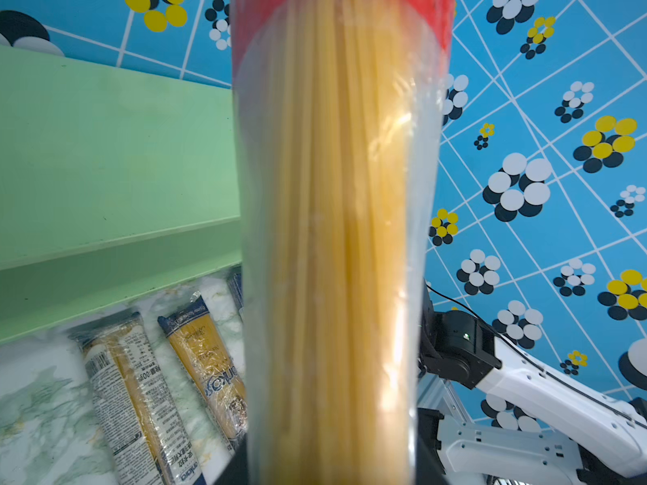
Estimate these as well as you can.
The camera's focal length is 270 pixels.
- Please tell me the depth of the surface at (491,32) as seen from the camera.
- It's roughly 593 mm from the lens.
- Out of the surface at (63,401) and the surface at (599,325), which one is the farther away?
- The surface at (599,325).
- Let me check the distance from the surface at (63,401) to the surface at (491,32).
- Around 988 mm, point to point.
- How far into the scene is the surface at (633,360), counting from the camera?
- Somewhere near 549 mm.
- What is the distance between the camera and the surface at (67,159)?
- The surface at (67,159) sits about 223 mm away.
